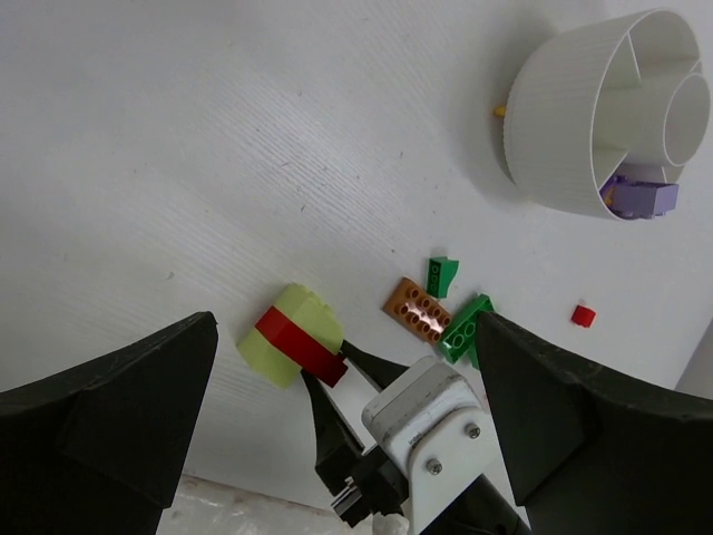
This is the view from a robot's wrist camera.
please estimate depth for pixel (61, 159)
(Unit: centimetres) About 22.2 centimetres.
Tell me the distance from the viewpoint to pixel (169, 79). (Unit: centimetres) About 23.8 centimetres.
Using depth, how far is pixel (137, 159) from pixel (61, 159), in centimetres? About 3.5 centimetres.
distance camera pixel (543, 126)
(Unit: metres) About 0.313 metres.
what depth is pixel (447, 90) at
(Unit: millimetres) About 334 millimetres.
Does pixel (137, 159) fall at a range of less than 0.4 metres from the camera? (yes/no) Yes.
